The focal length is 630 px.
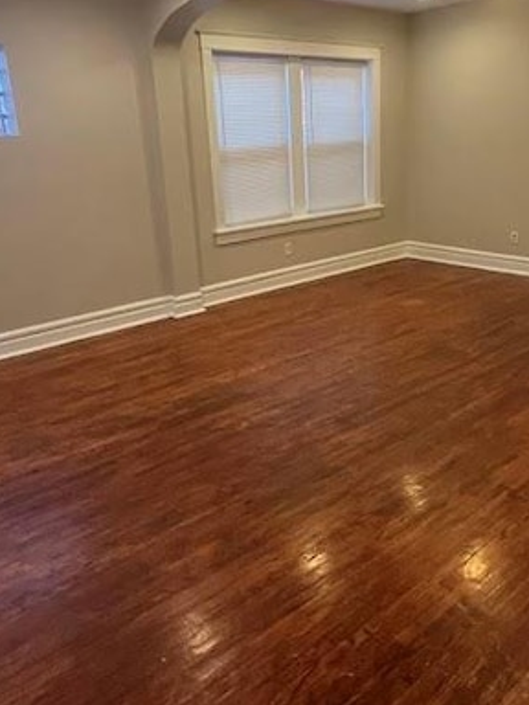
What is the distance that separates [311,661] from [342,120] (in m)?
5.47

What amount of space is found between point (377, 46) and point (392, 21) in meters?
0.36

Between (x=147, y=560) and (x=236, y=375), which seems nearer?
(x=147, y=560)

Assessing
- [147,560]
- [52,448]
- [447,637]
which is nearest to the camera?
[447,637]

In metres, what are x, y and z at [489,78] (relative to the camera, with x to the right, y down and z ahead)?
(2.20, -2.68, 5.91)

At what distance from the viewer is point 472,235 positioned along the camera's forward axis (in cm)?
650

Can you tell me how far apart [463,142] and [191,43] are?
2.94m

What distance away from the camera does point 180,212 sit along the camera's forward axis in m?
5.22

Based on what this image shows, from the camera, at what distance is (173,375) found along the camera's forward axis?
418 cm

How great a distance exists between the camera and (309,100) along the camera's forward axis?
5910 millimetres

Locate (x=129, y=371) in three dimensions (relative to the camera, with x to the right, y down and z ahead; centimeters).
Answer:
(-87, 11, 428)

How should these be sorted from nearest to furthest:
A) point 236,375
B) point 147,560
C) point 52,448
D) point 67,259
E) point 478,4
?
point 147,560 < point 52,448 < point 236,375 < point 67,259 < point 478,4

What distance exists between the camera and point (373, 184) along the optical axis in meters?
6.65

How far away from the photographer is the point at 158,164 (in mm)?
5022

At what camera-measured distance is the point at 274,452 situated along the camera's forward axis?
10.3ft

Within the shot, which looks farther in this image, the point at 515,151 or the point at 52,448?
the point at 515,151

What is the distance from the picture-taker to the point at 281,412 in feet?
11.6

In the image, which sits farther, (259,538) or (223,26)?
(223,26)

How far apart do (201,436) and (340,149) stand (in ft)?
13.3

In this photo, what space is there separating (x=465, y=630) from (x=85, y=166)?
4076 millimetres

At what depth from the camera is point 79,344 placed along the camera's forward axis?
4.91 metres

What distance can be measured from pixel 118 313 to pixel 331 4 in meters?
3.45

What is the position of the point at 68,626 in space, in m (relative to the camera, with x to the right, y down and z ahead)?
(-0.62, 0.88, 2.15)
